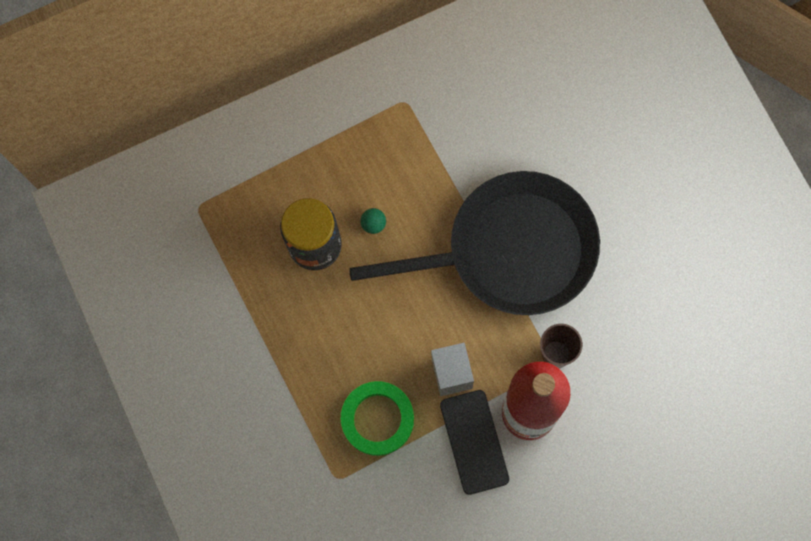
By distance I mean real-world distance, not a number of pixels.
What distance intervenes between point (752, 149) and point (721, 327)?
308 millimetres

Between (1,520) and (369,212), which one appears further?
(1,520)

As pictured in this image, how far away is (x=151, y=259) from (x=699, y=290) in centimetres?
89.7

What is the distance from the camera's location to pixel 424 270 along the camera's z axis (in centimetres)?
220.1

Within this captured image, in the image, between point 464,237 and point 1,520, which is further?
point 1,520

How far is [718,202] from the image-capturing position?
7.273 feet

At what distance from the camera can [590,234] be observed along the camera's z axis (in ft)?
7.151

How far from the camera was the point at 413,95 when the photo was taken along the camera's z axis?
227.2cm

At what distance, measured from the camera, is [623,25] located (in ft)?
7.520

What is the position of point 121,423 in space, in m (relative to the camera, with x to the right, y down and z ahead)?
(-0.630, 0.340, 2.987)

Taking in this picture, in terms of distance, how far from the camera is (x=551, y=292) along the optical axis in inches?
85.97

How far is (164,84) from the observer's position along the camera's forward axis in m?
2.244

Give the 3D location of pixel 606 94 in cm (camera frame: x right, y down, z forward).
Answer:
(33.9, -29.6, 226.5)

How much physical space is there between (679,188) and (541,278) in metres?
0.278

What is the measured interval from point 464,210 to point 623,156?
0.942ft

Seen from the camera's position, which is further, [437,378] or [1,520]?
[1,520]

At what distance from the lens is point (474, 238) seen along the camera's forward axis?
7.242 ft
